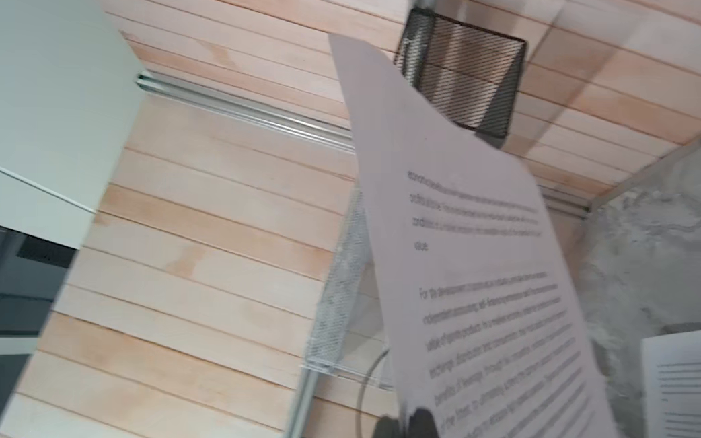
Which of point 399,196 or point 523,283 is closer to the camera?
point 399,196

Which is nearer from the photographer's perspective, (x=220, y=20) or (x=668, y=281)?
(x=668, y=281)

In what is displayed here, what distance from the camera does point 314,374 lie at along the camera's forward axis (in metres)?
0.83

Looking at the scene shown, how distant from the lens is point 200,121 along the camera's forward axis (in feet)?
3.17

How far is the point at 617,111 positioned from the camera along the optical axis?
572 millimetres

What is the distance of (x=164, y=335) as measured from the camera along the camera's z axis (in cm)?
89.1

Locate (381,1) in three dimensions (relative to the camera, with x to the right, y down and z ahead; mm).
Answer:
(39, -257, 546)

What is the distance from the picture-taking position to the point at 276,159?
37.15 inches

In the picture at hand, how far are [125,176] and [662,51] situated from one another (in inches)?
36.94

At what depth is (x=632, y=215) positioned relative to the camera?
640 mm

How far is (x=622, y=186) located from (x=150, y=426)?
0.91 metres

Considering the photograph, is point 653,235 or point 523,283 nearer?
point 523,283

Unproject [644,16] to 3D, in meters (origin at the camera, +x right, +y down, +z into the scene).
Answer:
(0.303, -0.195, 0.422)

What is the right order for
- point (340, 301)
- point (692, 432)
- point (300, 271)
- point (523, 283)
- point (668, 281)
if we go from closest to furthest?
point (523, 283)
point (692, 432)
point (668, 281)
point (340, 301)
point (300, 271)

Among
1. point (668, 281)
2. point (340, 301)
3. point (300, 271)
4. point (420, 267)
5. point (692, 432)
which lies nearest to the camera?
point (420, 267)

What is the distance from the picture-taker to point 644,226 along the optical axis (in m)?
0.60

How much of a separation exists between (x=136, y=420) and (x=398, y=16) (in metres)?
0.78

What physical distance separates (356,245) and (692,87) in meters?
0.52

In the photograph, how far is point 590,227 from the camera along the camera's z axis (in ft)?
2.60

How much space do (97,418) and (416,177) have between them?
0.94 metres

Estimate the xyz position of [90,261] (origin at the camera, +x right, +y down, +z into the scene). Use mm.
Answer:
(-492, 71, 928)

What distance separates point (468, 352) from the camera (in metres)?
0.12

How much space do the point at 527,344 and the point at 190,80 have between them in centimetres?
95.4
